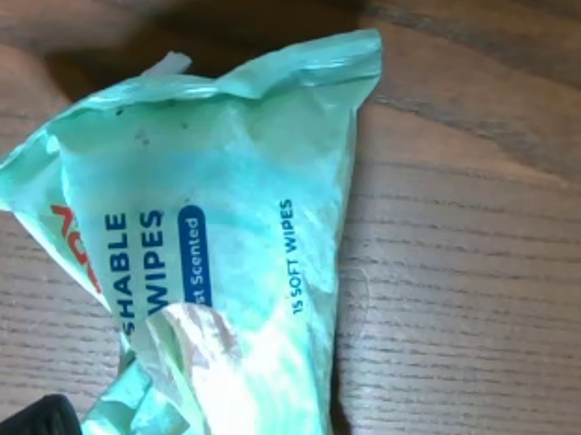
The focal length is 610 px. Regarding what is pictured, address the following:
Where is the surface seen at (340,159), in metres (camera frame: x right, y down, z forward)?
(0.010, -0.011, 0.112)

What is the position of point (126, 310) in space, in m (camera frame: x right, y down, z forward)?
(-0.028, 0.016, 0.109)

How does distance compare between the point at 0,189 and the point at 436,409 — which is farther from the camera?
the point at 436,409

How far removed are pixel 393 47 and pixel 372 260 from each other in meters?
0.051

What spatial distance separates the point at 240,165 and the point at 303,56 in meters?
0.023

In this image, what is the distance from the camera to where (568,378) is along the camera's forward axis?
0.512ft

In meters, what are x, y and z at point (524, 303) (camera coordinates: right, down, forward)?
(0.060, 0.022, 0.149)

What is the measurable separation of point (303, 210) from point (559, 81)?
0.067 metres

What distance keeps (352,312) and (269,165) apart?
0.059 meters

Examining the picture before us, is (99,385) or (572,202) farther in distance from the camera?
(99,385)

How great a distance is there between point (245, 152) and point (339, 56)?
2.4 centimetres

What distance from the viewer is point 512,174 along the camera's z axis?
13.7 centimetres

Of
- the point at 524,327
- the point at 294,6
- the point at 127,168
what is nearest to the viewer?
the point at 127,168

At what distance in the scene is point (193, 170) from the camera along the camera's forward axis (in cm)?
10.9

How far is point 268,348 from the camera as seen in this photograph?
0.381 ft

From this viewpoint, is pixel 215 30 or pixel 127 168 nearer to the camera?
pixel 127 168

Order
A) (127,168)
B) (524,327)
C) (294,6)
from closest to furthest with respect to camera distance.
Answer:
(127,168)
(294,6)
(524,327)

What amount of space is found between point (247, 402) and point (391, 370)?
0.178 ft

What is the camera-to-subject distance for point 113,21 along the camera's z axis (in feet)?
0.438

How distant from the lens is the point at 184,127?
10.9 centimetres

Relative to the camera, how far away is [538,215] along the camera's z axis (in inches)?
5.53

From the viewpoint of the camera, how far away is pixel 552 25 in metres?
0.125

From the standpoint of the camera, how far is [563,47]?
126mm
